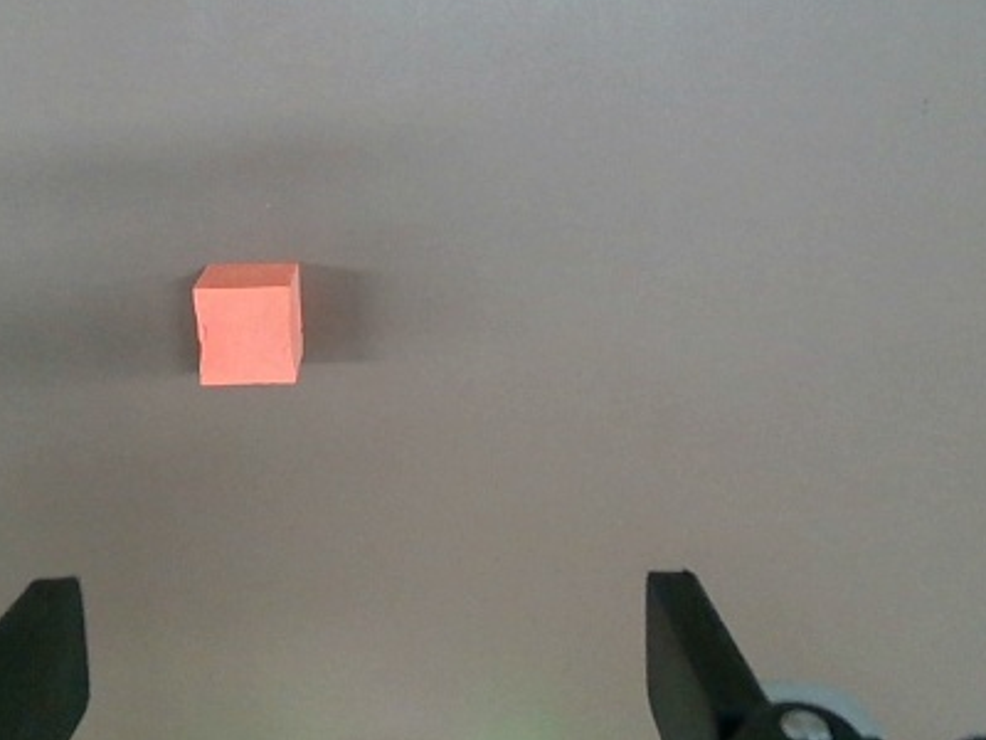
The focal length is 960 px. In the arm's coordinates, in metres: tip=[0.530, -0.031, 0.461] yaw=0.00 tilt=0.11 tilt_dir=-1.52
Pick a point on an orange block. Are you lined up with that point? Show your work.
Orange block: at (247, 319)
Spot straight below the gripper: (401, 172)
Error right in the picture ~ -0.093 m
Error up in the picture ~ -0.079 m
Picture right, in the arm's axes = (cos(yaw), sin(yaw)) = (cos(0.00), sin(0.00)) = (1.000, 0.000)
Picture up, in the arm's axes = (-sin(yaw), cos(yaw)) = (0.000, 1.000)
Move = error right * picture right + error up * picture up = -0.093 * (1.000, 0.000) + (-0.079) * (0.000, 1.000) = (-0.093, -0.079) m
Goal = tip + move = (0.530, -0.031) + (-0.093, -0.079) = (0.437, -0.110) m
Length of the move = sqrt((-0.093)**2 + (-0.079)**2) = 0.122 m
Lined up (within 0.02 m)? 0.122 >= 0.02, so no
